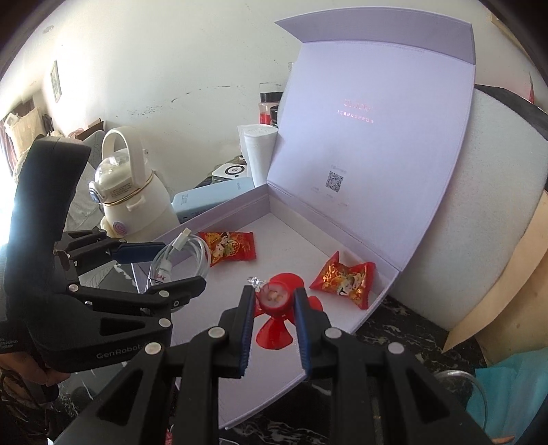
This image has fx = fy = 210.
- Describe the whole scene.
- A black gripper reaches over an open, pale box with its lid raised, and a few small items lie inside. The box sits on a dark, marble-patterned surface, with a white kettle and a white cup behind it. A plain, light wall fills much of the background.
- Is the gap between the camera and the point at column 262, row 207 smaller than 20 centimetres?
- No.
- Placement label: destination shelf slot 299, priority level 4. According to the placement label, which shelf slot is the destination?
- Slot 299
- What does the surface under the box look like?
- Dark with a marble-like pattern
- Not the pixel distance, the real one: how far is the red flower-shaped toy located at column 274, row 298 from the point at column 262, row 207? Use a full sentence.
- The vector from the red flower-shaped toy located at column 274, row 298 to the point at column 262, row 207 has a length of 22.3 centimetres.
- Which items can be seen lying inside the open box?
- Two red wrapped packets, a coiled pale cable and a red object with rounded lobes
